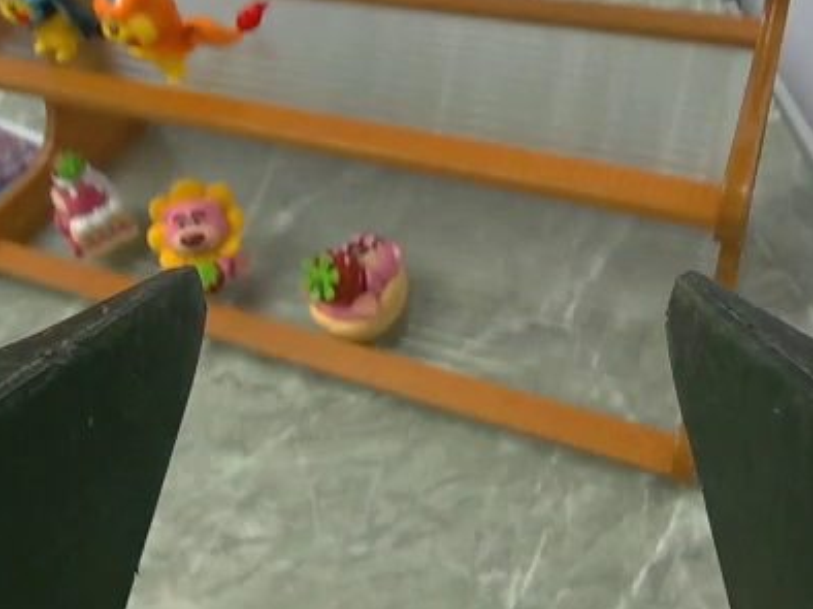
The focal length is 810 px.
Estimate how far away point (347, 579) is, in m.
0.39
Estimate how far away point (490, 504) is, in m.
0.41
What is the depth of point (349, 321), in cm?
45.6
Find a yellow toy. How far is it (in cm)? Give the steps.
Pixel: (197, 228)
Edge pixels: (172, 187), (226, 280)
Size in the image = sqrt((226 - 172)^2 + (280 - 187)^2) = 108 px
Physical size ≈ 6.5 cm
Distance from the camera = focal length * physical size / size in the image = 810 * 6.5 / 108 = 48.8 cm
